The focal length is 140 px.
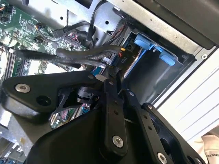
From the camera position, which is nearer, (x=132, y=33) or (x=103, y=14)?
(x=132, y=33)

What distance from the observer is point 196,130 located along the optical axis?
0.393 meters

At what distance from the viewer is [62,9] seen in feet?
0.863

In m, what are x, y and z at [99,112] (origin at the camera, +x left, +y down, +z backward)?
(0.006, 0.020, -0.087)

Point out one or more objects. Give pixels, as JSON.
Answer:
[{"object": "black disk wire", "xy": [99, 54]}]

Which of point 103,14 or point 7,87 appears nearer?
point 7,87

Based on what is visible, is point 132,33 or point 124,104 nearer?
point 124,104

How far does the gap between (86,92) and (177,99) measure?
31.3cm

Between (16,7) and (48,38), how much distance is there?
0.077 metres

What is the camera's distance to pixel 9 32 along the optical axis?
0.280 meters

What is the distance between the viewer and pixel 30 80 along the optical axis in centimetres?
7.6

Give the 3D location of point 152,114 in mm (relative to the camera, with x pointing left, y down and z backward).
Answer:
(-35, 26, -107)

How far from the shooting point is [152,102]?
0.168 metres

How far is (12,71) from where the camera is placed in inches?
11.49

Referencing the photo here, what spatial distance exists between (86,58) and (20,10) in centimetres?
21.8

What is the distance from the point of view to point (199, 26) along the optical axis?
0.368 ft

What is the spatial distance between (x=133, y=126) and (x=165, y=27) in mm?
88

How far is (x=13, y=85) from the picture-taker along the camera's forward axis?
0.068 m
